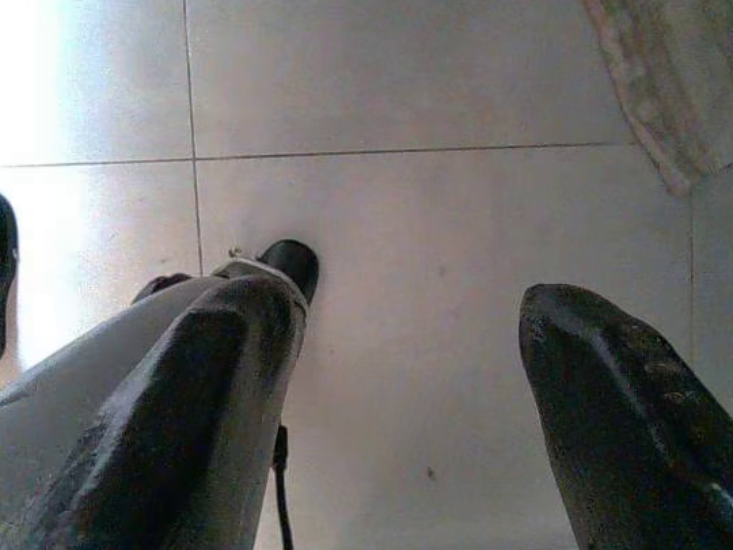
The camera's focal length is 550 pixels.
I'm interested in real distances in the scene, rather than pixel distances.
<question>What is the Euclidean distance between point x=456, y=203 and point x=406, y=185?</question>
<answer>Approximately 6 cm.</answer>
<question>What is the Euclidean distance between point x=390, y=182 and point x=208, y=116?</question>
<answer>Approximately 21 cm.</answer>
<question>What is the Euclidean distance between point x=578, y=14 and point x=113, y=86?</question>
<answer>Approximately 53 cm.</answer>
